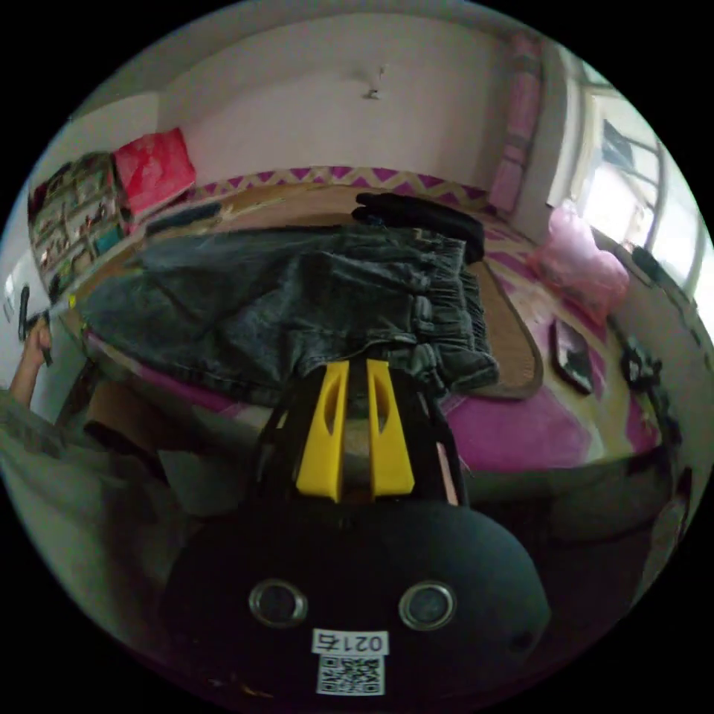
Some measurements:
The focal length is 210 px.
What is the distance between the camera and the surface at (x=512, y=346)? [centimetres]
39.0 cm
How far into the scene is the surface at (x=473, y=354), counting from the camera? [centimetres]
27.9 cm
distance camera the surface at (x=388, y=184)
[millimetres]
1981 mm
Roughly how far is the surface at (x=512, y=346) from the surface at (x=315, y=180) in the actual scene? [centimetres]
298.0 cm
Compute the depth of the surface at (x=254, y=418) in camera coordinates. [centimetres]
29.1 cm
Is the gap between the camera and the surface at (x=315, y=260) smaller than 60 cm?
yes
